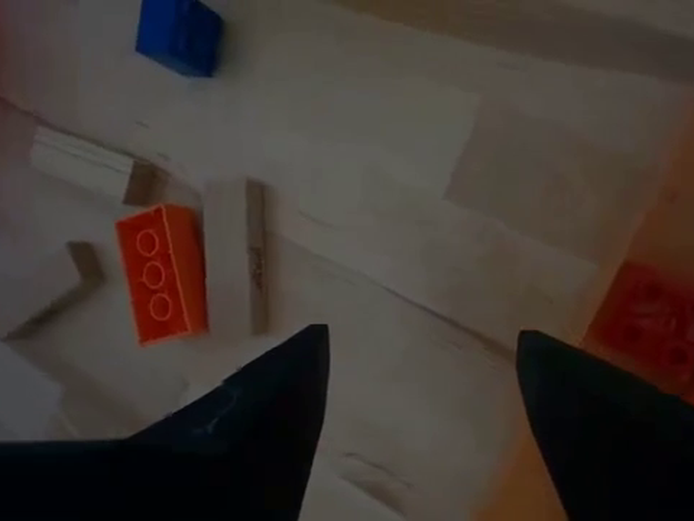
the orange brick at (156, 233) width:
4 cm
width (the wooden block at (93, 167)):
2 cm
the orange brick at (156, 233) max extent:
6 cm
